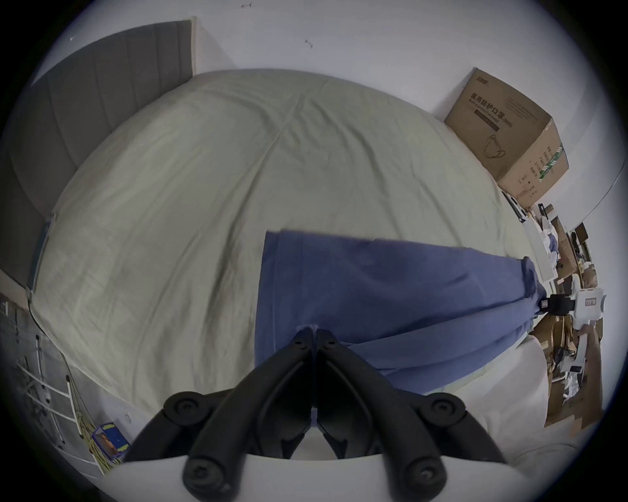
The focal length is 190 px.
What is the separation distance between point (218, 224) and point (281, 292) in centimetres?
9.6

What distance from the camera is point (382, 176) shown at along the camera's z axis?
0.27 metres

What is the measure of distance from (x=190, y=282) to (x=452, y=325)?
283 mm

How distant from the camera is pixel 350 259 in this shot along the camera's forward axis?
18.6 centimetres

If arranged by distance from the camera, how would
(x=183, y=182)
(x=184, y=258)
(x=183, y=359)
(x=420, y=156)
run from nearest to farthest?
(x=183, y=359), (x=184, y=258), (x=183, y=182), (x=420, y=156)

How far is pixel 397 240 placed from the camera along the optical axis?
211 mm

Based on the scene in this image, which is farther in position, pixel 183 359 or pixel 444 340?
pixel 444 340

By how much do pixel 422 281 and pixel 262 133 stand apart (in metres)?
0.32

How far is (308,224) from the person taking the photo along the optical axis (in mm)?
195

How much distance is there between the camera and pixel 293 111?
0.33 m

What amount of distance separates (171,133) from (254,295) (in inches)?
13.97

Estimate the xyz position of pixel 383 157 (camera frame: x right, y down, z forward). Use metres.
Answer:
(0.128, -0.176, 0.301)

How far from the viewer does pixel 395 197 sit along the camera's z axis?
25.0 cm

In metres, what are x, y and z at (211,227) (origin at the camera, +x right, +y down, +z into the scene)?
(-0.104, -0.025, 0.170)

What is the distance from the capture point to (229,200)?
0.620 ft

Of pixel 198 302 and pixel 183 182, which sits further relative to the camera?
pixel 183 182

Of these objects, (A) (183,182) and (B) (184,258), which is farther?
(A) (183,182)

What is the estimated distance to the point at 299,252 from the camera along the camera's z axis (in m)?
0.18

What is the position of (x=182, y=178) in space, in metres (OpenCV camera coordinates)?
(-0.172, -0.095, 0.191)

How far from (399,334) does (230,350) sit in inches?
6.09

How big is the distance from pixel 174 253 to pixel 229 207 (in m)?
0.08

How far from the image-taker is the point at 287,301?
0.15 m

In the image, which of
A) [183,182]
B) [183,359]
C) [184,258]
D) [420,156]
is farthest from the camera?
[420,156]
